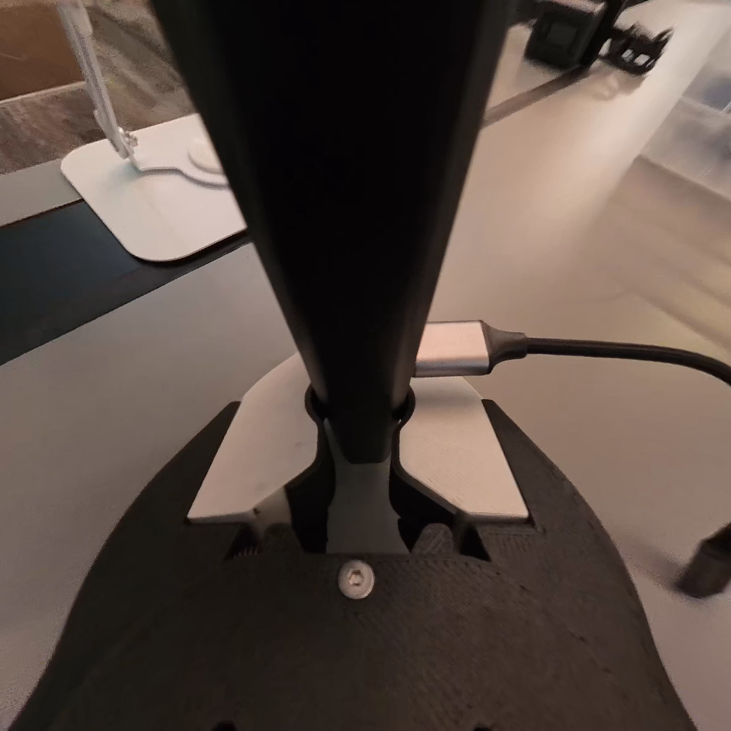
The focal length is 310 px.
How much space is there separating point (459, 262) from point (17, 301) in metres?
0.294

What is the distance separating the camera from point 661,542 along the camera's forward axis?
155 millimetres

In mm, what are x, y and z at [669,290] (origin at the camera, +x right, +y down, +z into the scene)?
(241, -60, 243)

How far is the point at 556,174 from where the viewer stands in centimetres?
31.1

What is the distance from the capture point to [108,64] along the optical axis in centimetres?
183.1

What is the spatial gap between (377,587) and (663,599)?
18.2cm

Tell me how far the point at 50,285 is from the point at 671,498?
0.388 m

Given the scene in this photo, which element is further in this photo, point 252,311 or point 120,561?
point 252,311

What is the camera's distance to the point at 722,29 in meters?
0.686

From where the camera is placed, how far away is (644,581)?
0.479 feet

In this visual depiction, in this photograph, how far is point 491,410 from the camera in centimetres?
8.9

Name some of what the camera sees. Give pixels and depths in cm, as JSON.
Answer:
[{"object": "grey table", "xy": [118, 415], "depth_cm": 16.1}, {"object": "tall black hub", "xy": [336, 198], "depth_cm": 3.9}, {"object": "silver USB plug", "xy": [455, 350], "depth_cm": 8.9}]

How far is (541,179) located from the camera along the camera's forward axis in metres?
0.304

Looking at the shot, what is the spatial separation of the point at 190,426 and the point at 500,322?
20.3 cm

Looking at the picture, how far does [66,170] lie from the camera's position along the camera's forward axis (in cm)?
24.4

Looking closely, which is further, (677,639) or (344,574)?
(677,639)

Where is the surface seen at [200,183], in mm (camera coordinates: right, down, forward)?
(-135, -149, 251)

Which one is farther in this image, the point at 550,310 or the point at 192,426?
the point at 550,310
